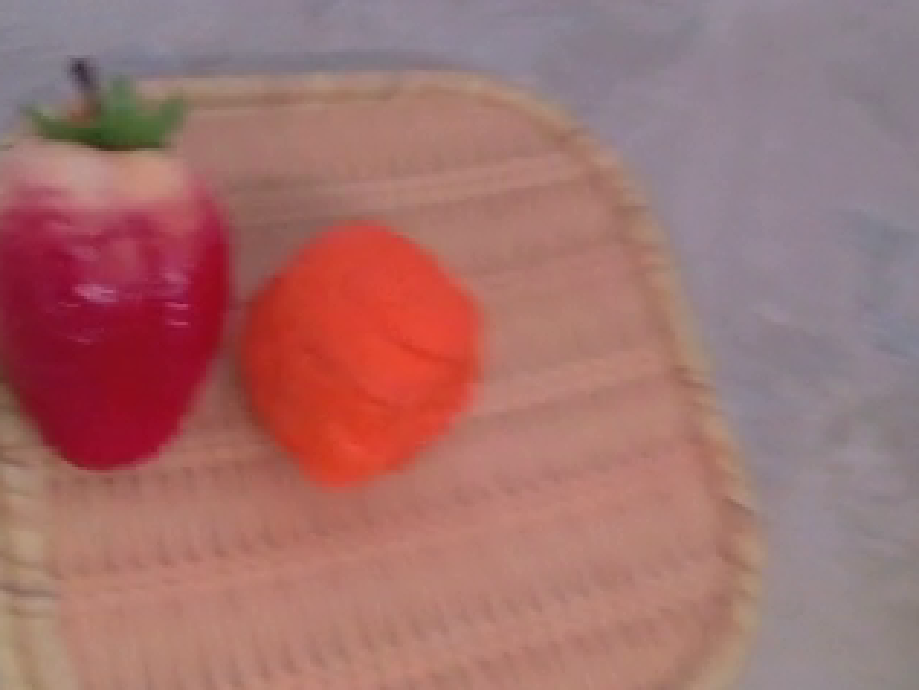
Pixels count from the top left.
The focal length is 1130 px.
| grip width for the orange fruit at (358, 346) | 58 millimeters. |
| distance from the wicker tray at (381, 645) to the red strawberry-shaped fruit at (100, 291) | 107 millimeters. |
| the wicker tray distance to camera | 275 millimeters. |
